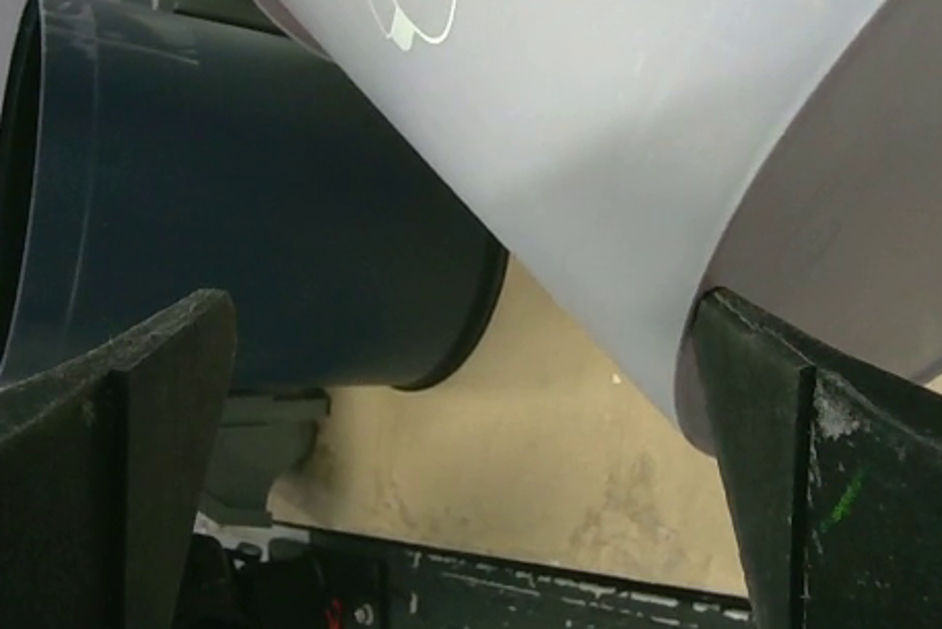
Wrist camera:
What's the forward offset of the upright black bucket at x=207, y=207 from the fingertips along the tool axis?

That'd be 175 mm.

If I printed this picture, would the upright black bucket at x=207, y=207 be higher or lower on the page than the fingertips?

In the picture, the upright black bucket at x=207, y=207 appears higher than the fingertips.

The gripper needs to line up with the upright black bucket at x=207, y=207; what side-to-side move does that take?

Around 128 mm to the left.

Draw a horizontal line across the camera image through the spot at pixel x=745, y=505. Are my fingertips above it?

Yes.

